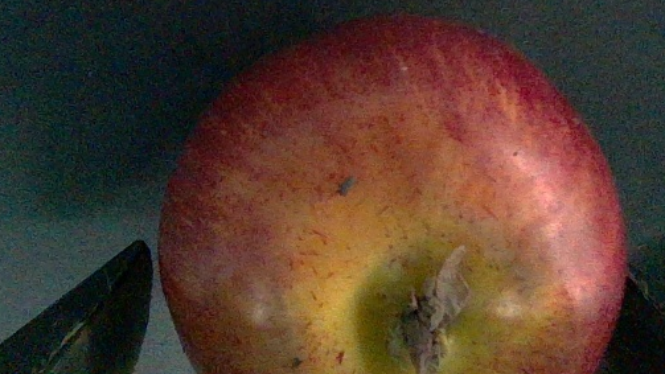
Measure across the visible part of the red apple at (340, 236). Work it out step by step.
Physical size ≈ 6.6 cm
Edge pixels: (160, 236), (624, 236)
Size in the image = 624 - 160 = 464 px
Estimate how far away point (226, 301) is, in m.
0.07
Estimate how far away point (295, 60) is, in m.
0.07
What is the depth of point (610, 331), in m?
0.07
